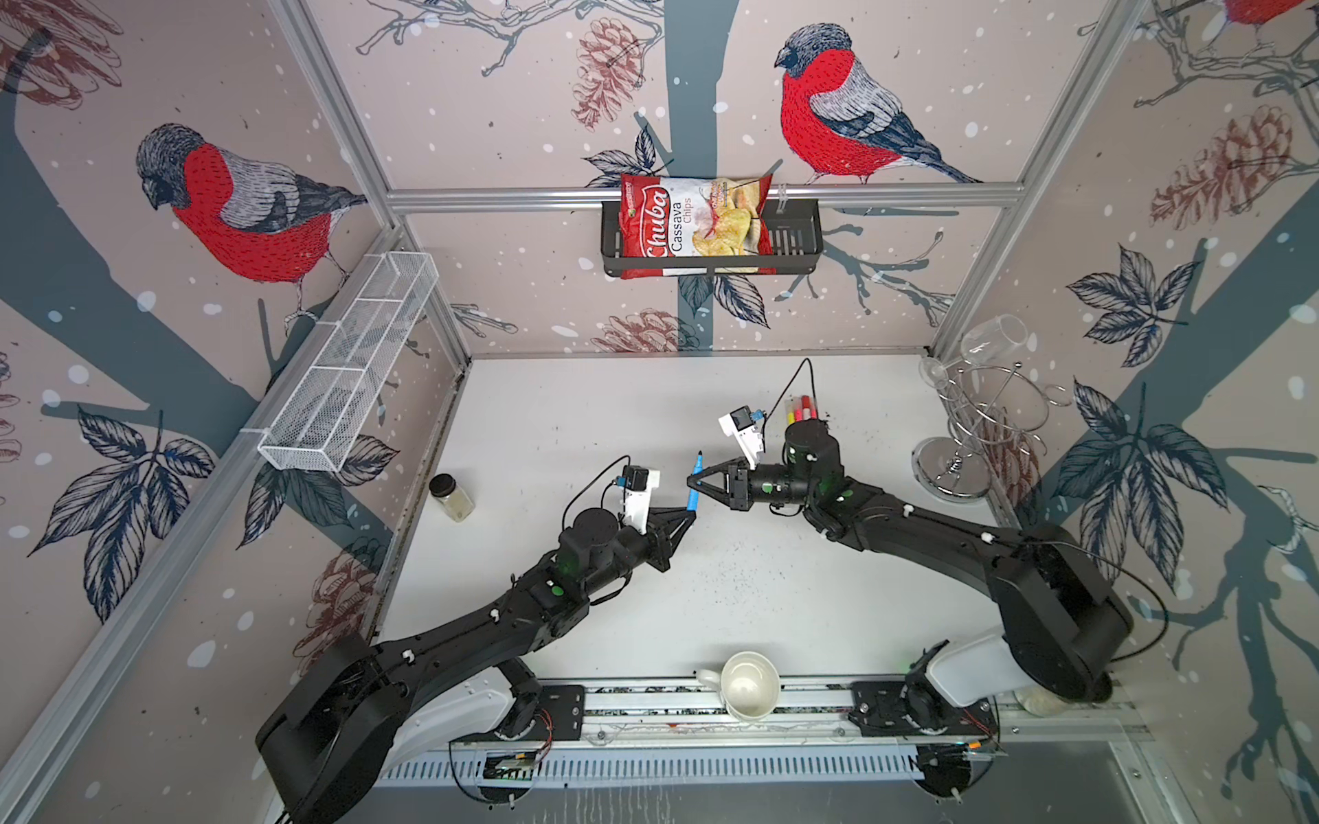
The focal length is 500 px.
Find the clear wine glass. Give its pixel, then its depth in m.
(1008, 331), 0.824 m
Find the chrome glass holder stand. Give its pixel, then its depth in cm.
(997, 406), 103.4 cm
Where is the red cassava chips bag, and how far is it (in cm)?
(669, 226), 89.9 cm
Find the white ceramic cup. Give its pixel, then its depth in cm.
(749, 680), 76.6 cm
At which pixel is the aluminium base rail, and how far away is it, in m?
(587, 734), 0.735 m
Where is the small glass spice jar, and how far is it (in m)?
(446, 491), 0.886 m
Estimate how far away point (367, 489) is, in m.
0.918
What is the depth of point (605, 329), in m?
1.229
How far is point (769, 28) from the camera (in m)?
0.780
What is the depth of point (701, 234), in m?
0.899
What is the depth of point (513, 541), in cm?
95.7
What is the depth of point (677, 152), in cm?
91.9
